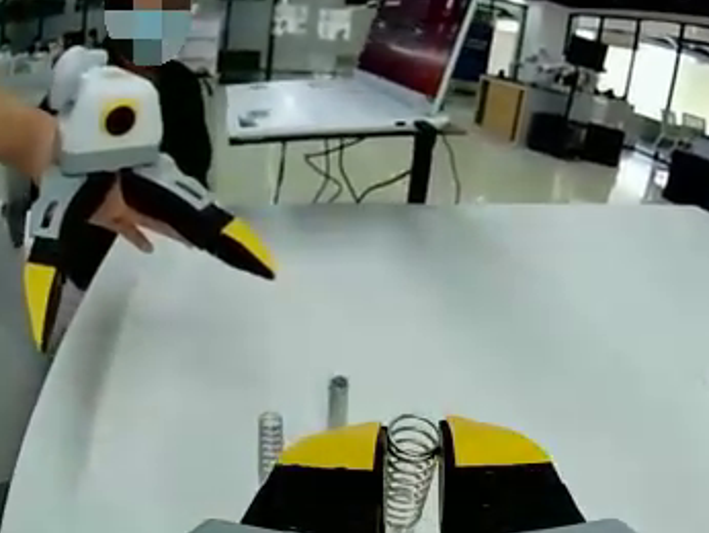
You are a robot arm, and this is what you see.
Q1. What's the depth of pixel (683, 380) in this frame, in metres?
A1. 0.314

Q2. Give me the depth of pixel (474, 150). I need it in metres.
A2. 4.356

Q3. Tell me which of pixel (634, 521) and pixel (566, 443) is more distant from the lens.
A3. pixel (566, 443)

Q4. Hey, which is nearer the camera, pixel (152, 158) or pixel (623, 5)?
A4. pixel (152, 158)

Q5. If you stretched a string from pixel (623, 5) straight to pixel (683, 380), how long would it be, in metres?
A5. 6.516

